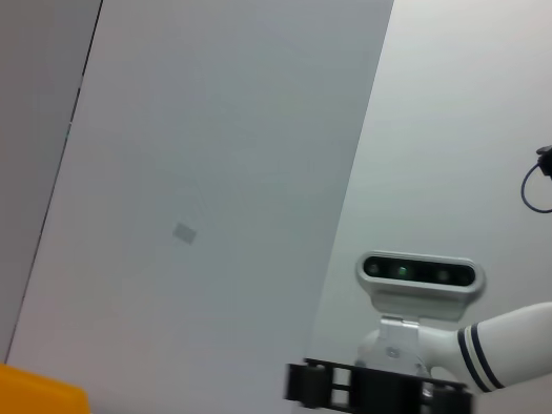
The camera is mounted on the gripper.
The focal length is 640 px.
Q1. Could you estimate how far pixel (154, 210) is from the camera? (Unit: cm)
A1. 89.6 centimetres or so.

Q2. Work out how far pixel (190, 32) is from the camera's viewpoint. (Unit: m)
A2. 0.923 metres, roughly.

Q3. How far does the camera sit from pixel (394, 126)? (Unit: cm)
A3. It's roughly 263.7 centimetres from the lens.

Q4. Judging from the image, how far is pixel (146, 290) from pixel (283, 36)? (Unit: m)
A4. About 0.407 metres, straight-line.

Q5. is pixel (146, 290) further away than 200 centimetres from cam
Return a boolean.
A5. False

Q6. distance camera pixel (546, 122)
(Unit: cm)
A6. I'd estimate 252.9 centimetres.

